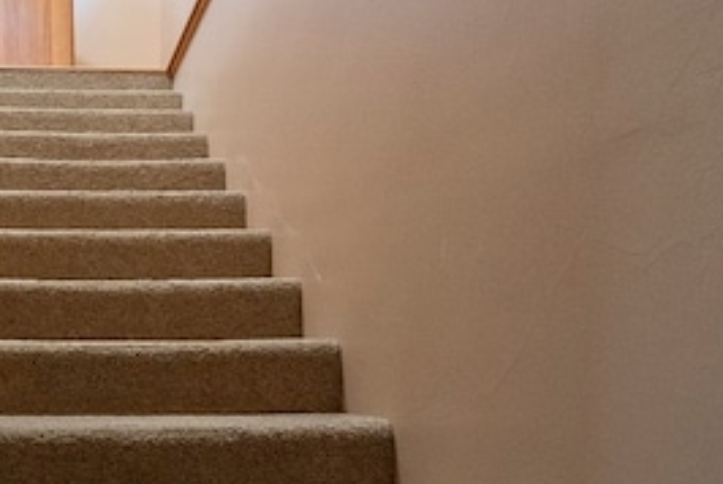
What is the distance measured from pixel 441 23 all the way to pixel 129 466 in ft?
3.00

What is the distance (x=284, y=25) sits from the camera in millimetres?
2636

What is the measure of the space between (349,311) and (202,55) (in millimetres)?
2067

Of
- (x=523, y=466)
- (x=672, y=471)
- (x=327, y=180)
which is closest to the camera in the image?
(x=672, y=471)

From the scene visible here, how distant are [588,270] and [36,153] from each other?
2394mm

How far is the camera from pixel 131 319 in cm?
213

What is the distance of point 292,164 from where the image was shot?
7.99 ft

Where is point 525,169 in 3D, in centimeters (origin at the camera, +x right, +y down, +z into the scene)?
(21, -9, 133)

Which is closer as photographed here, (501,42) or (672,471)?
(672,471)

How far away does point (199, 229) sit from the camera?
2696 millimetres

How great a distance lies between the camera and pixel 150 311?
2.15 metres

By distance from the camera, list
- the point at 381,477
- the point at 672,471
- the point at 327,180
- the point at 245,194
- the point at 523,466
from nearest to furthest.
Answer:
the point at 672,471, the point at 523,466, the point at 381,477, the point at 327,180, the point at 245,194

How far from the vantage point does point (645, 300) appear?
1.06 m

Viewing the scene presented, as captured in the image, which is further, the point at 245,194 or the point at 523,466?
the point at 245,194

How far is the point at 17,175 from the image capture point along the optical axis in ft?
9.23

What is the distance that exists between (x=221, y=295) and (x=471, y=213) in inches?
35.3

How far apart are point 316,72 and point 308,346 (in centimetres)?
69

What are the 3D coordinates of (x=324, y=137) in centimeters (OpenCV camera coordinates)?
(-9, -23, 222)

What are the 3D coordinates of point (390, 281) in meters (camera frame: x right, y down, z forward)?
(0.05, 0.08, 1.80)

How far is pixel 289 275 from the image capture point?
2393mm

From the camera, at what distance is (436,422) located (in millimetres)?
1573

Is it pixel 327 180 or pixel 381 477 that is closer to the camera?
pixel 381 477

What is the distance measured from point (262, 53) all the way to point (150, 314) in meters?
1.01
